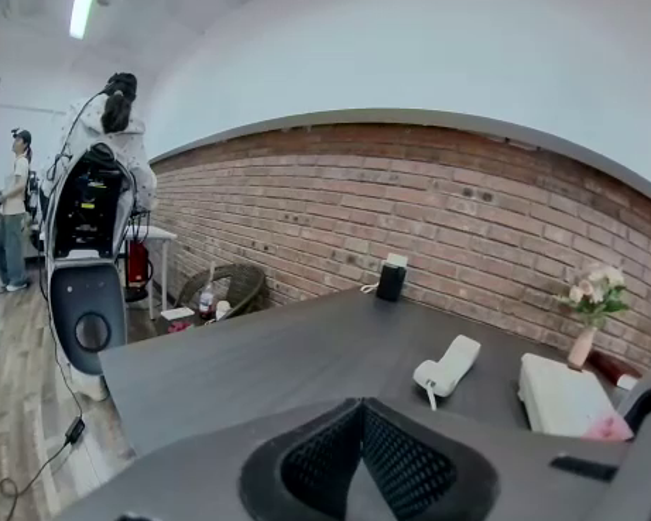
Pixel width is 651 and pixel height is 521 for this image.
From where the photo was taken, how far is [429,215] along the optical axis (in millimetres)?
727

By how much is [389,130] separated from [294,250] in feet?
2.258

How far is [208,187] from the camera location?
1.514 metres

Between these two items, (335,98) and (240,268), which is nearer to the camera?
(335,98)

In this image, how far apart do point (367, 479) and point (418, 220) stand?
0.784 m

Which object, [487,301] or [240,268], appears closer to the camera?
[487,301]

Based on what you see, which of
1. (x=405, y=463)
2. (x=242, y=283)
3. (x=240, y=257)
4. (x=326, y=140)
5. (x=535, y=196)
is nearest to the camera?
(x=405, y=463)

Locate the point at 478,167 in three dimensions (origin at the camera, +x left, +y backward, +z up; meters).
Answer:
(-0.533, -0.633, 0.359)

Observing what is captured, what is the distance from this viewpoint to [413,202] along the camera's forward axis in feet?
2.499

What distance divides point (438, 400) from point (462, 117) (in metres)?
0.816

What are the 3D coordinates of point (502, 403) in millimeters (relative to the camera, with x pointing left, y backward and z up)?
(-255, -202, -205)

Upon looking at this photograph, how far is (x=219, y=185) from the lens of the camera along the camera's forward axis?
1429mm

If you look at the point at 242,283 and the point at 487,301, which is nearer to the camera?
the point at 487,301

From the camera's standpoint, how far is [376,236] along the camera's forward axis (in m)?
0.837

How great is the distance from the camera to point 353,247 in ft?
2.918

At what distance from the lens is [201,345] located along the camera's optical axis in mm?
257

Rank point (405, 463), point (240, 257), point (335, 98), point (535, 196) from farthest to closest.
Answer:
1. point (240, 257)
2. point (335, 98)
3. point (535, 196)
4. point (405, 463)

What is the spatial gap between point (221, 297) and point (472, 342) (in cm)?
122.3

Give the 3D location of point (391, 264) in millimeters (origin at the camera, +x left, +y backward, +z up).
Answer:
(-216, -673, -11)

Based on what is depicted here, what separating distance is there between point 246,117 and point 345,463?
1.446 meters

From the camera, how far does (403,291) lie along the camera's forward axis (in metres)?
0.773

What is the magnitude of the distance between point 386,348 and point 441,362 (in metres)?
0.100

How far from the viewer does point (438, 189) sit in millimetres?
711
